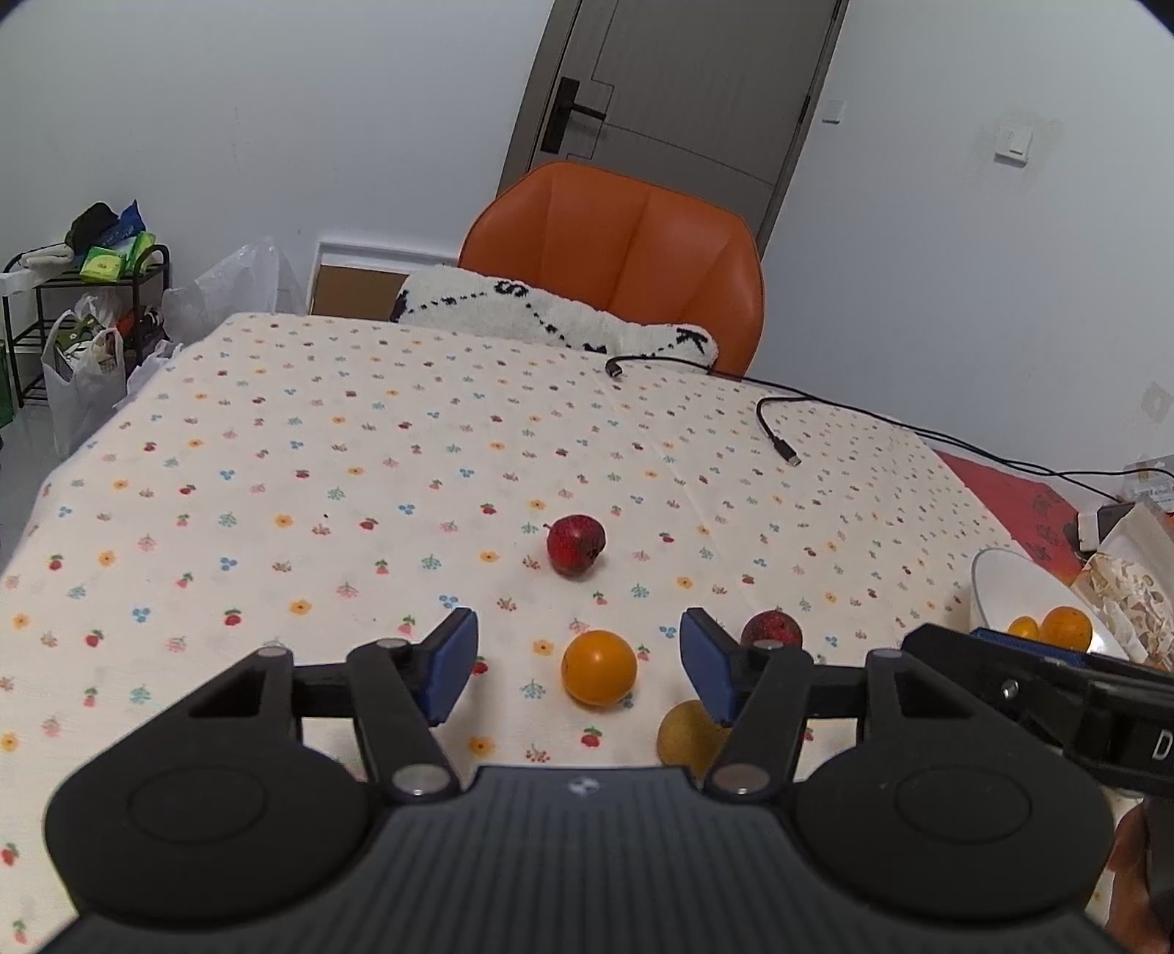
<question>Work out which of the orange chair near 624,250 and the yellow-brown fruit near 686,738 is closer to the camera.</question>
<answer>The yellow-brown fruit.</answer>
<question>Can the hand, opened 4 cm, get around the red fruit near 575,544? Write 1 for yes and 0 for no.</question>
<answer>1</answer>
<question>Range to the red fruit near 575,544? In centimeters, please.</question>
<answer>22.0 cm.</answer>
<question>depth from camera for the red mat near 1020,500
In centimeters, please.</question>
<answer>55.1 cm.</answer>
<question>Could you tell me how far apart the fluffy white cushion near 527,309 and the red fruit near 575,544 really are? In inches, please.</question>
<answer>23.4 in.</answer>
